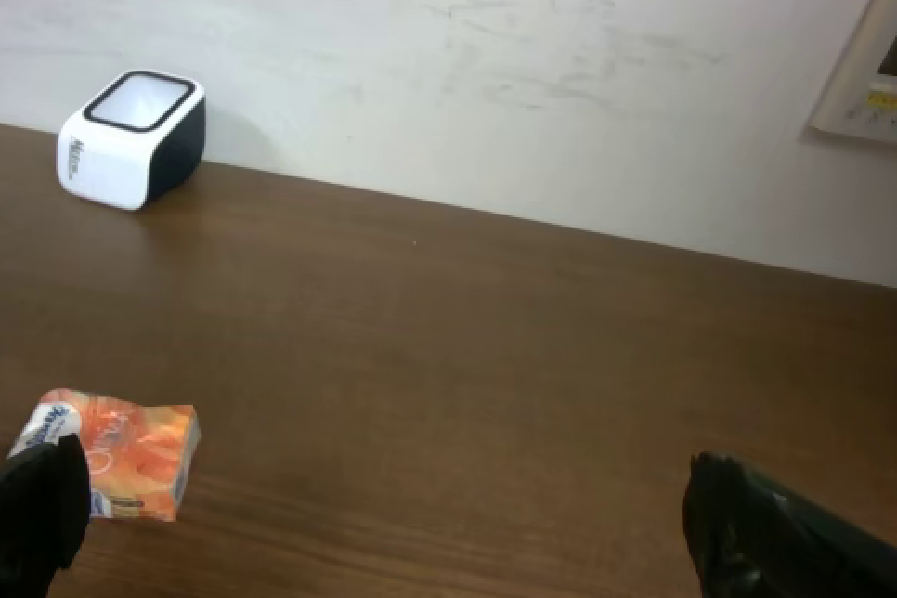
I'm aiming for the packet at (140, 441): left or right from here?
left
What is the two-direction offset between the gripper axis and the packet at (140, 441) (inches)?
left: 4.2 and down: 4.6
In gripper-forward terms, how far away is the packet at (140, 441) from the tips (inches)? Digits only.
5.6
